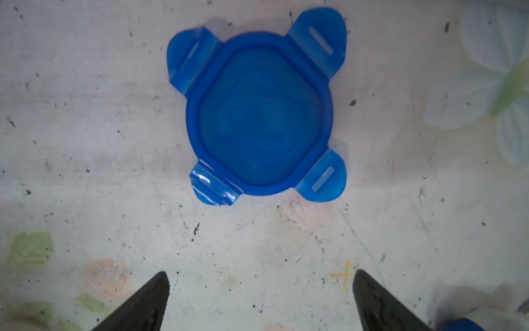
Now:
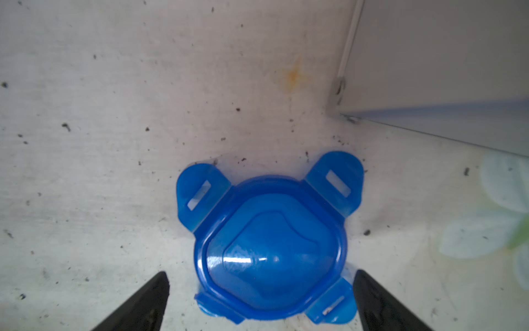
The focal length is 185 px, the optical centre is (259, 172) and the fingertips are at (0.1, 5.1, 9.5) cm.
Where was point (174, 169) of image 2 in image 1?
[164, 39]
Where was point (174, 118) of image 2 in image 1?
out of view
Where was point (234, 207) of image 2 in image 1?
[223, 63]
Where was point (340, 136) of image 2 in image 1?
out of view
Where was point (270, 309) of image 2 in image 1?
[263, 184]
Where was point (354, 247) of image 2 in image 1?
[341, 120]
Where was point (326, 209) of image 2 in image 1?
[311, 68]
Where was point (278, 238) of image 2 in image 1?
[265, 100]
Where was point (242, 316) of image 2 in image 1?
[235, 191]
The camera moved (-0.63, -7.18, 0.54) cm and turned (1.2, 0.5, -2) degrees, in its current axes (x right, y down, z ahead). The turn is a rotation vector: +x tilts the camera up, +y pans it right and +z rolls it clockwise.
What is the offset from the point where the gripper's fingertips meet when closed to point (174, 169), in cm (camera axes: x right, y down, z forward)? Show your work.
Same point in image 1: (164, 39)
Lens distortion: small
Without the rotation = (164, 39) rotated by (-1.2, -0.5, 2) degrees = (168, 41)
Disparity in y = 41 - 169 = -128 px
Pixels from centre = 41 - 172 = -131 px
Depth = (focal length * move down - pixels from centre * move ahead) / disparity = (185 * (-7.18) - (-131) * 0.54) / (-128) = (-1328.3 - (-70.74)) / (-128) = -1257.56 / (-128) = 9.8 cm
Right of the camera = (x - centre x) * depth / focal length = (174 - 259) * 9.8 / 185 = -4.5 cm
Down from the camera = (y - centre y) * depth / focal length = (169 - 172) * 9.8 / 185 = -0.2 cm
From the fingertips = (right, down, depth) - fingertips = (-4.5, -0.2, 9.8) - (0.1, 5.1, 9.5) = (-4.6, -5.3, 0.3) cm
Would closing now pinch that exact spot? no
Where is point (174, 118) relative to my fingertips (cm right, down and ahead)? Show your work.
Same point in image 1: out of view, so can't triangulate
Depth: about 9.9 cm
Right of the camera: about -4.6 cm
Down from the camera: about -2.7 cm
From the fingertips = (right, down, depth) - fingertips = (-4.6, -2.7, 9.9) - (0.1, 5.1, 9.5) = (-4.7, -7.8, 0.4) cm
Would closing now pinch that exact spot? no
